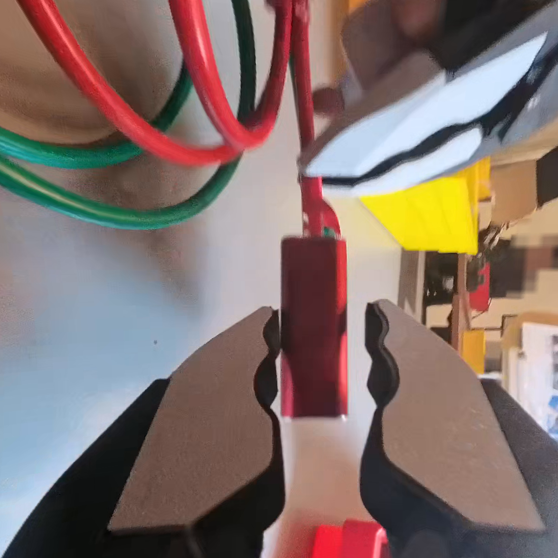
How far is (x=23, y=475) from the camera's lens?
4.38 inches

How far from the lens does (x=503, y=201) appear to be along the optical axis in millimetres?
2042

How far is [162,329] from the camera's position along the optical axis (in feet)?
0.527

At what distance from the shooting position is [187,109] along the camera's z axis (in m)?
0.187

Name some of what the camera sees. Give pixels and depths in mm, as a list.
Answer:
- small red block [347, 548]: 232 mm
- pale worktop [19, 373]: 115 mm
- yellow bin [428, 220]: 420 mm

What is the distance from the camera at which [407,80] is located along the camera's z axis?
13.4 cm

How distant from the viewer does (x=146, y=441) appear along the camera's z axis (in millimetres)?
77

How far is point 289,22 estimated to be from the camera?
0.141m

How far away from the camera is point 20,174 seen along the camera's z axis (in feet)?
0.336
